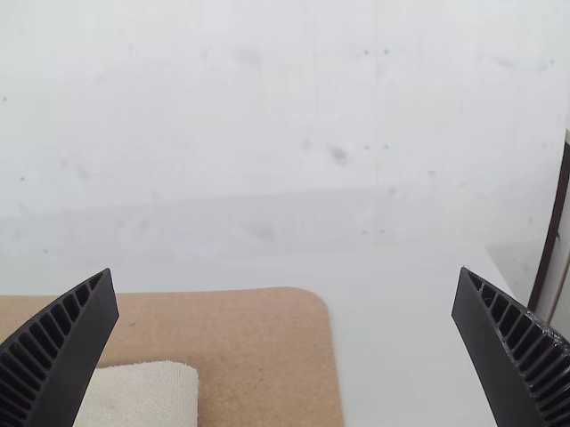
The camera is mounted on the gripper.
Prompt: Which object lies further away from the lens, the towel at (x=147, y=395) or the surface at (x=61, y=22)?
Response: the surface at (x=61, y=22)

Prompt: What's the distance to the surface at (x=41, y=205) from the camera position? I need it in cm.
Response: 78.2 cm

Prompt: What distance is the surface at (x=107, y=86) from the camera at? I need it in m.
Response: 0.683 m

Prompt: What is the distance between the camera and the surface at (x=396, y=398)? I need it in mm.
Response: 330 mm

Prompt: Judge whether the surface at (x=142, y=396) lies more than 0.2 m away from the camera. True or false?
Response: true

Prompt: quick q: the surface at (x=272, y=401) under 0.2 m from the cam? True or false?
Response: false

